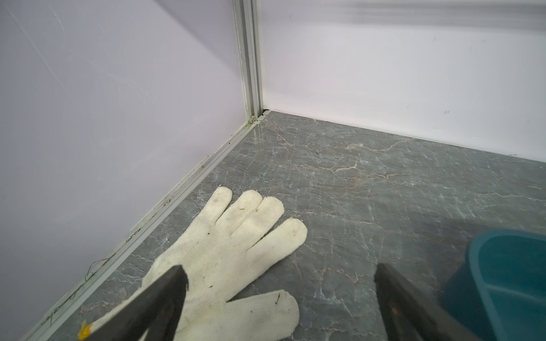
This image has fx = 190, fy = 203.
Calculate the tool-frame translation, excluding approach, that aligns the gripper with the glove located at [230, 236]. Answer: Left: 5.1 centimeters, down: 7.8 centimeters.
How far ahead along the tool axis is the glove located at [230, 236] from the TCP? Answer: 10.5 centimeters.
